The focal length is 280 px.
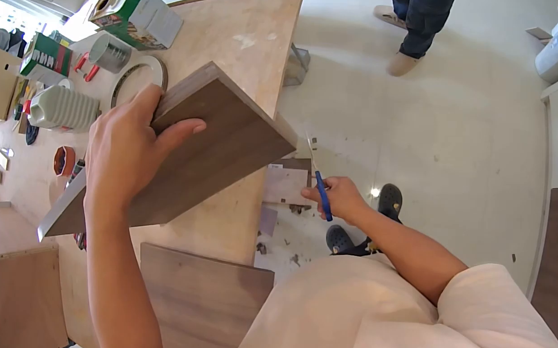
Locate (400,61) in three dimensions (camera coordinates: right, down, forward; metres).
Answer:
(0.586, -0.594, 1.235)

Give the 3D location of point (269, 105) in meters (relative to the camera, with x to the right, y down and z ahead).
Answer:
(-0.023, -0.153, 0.605)

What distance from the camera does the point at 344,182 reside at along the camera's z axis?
20.74 inches

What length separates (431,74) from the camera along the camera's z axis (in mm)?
1244

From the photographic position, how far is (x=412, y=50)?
3.762 ft

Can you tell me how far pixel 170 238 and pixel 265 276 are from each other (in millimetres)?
260

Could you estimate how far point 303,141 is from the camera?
1418 mm

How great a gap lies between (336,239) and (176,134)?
3.714ft

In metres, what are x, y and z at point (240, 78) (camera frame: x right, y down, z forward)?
(-0.099, -0.232, 0.644)

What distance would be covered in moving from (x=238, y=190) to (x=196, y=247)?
170mm

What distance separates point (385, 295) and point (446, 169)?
114.3cm

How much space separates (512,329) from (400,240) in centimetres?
25.9

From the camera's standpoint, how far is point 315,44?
145.1 centimetres

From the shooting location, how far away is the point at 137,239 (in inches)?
26.21

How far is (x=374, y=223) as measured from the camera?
450 mm

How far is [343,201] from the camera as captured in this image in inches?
19.48

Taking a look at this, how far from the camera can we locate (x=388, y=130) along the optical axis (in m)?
1.29

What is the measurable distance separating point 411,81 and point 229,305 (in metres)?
1.30
